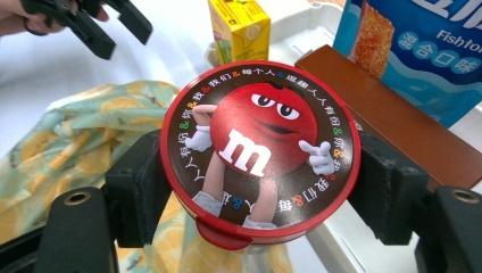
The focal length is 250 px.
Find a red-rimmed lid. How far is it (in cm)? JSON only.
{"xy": [259, 140], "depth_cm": 8.0}
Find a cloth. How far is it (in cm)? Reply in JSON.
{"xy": [64, 168], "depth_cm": 24.5}
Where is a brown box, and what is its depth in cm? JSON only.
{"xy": [389, 117], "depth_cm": 22.3}
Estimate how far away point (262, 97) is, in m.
0.088
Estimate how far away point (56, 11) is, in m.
0.209
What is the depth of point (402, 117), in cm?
22.1
